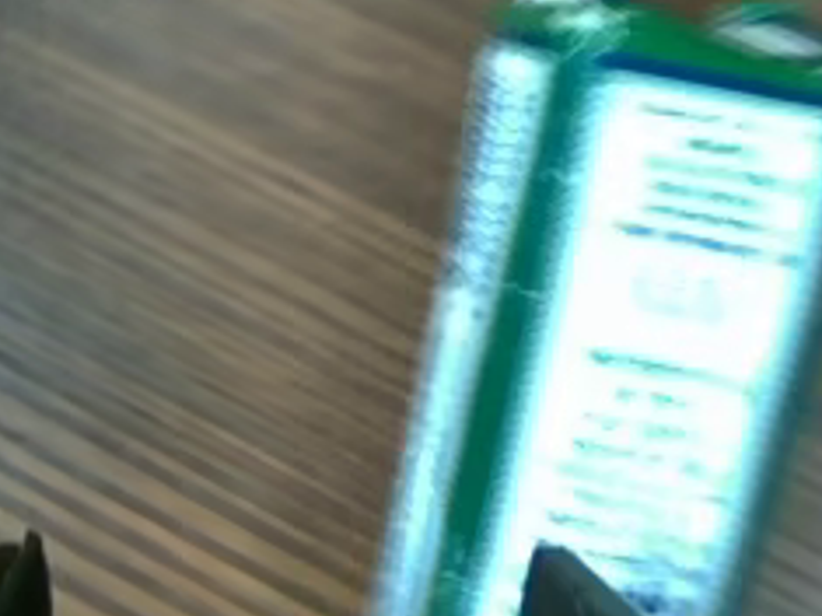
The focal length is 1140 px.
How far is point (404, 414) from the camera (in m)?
0.144
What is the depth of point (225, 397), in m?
0.149
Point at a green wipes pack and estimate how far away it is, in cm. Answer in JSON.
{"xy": [669, 138], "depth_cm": 10.4}
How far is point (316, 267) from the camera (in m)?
0.144
